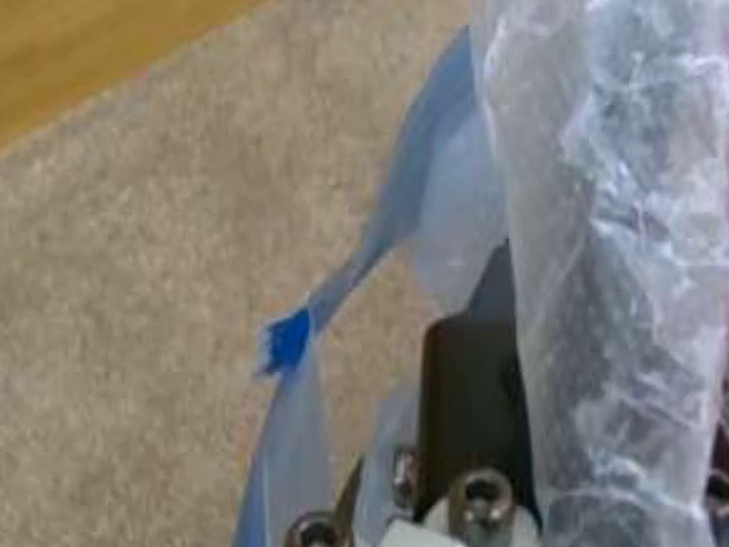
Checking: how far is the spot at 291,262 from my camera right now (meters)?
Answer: 0.565 m.
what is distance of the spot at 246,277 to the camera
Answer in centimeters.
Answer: 55.6 cm.
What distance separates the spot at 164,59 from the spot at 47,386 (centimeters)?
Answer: 24.2 cm.
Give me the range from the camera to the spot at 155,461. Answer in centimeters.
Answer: 47.9 cm.
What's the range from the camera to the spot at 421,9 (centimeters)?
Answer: 73.2 cm.
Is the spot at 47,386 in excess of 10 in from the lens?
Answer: Yes.
